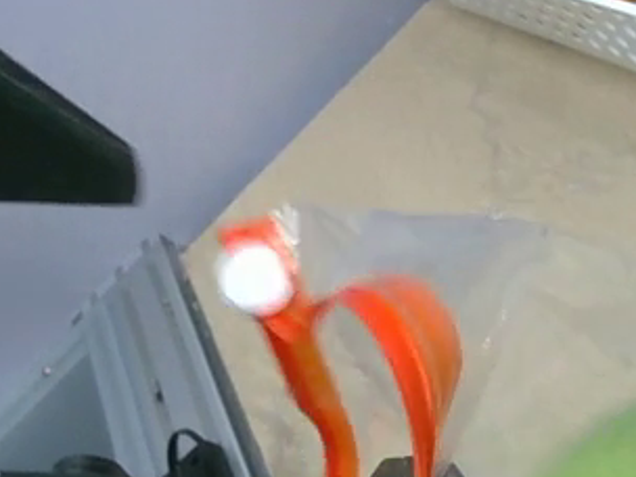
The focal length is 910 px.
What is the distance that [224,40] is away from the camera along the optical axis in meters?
0.630

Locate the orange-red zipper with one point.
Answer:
(427,346)

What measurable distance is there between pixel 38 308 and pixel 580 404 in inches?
17.45

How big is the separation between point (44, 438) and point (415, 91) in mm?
369

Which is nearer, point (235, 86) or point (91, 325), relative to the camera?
point (235, 86)

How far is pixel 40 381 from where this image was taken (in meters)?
0.724

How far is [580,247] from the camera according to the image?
1.484 ft

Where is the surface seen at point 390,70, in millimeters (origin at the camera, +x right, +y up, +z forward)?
(51, 115, 620)

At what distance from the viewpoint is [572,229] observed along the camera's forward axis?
46.0cm

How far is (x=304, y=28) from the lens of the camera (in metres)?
0.643

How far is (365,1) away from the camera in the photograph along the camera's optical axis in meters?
0.644

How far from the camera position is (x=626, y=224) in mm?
441

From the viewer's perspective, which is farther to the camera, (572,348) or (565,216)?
(565,216)

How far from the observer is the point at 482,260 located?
0.485m

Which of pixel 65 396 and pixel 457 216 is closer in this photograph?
pixel 457 216

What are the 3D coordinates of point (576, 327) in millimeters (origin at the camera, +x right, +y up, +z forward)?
(128, -44, 436)

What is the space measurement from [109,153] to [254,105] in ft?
1.544

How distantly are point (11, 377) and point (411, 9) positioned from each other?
0.417 metres
